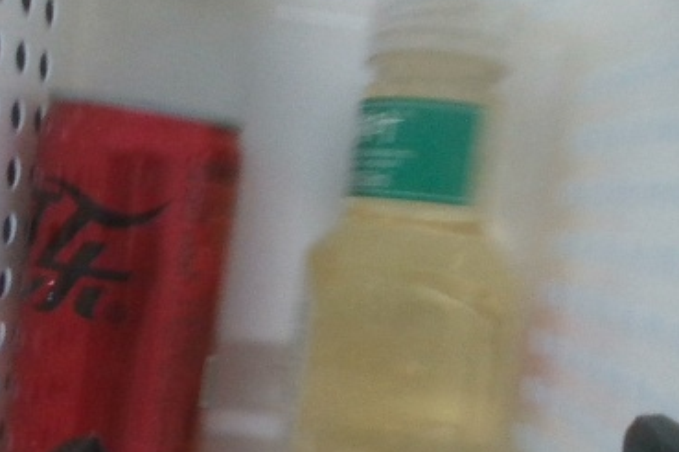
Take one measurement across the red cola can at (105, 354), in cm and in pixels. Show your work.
True size ≈ 5.2 cm
Edges: (21, 344), (204, 367)
Size in pixels = √((204 − 21)² + (367 − 344)²) = 184 px
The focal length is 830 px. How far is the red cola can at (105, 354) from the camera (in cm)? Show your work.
Depth = focal length × true size / size in pixels = 830 × 5.2 / 184 = 23.5 cm
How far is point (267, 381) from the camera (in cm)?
27.2
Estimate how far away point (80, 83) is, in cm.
25.8
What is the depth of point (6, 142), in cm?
22.8
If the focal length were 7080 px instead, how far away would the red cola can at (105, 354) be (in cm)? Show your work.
Depth = focal length × true size / size in pixels = 7080 × 5.2 / 184 = 200.1 cm
